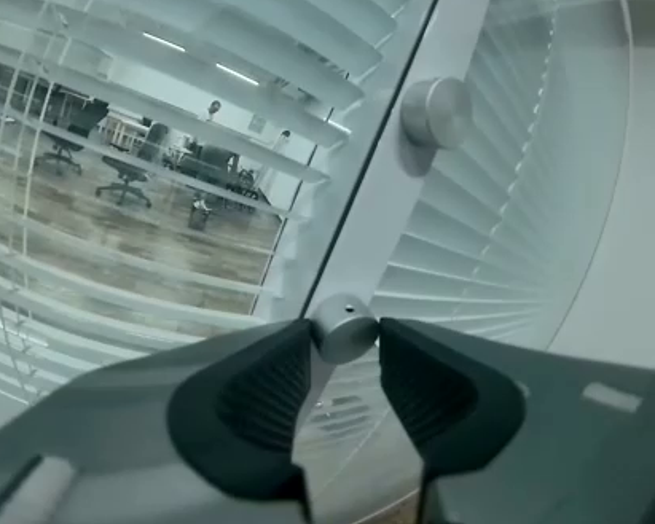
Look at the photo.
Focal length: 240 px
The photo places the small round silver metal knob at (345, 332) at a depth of 4.3 inches.
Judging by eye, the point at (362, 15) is 2.9 inches from the camera.
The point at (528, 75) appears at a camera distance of 5.3 inches.
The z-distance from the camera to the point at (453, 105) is 3.4 inches.
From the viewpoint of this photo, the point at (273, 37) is 2.7 inches away.
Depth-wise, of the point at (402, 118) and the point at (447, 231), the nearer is the point at (402, 118).
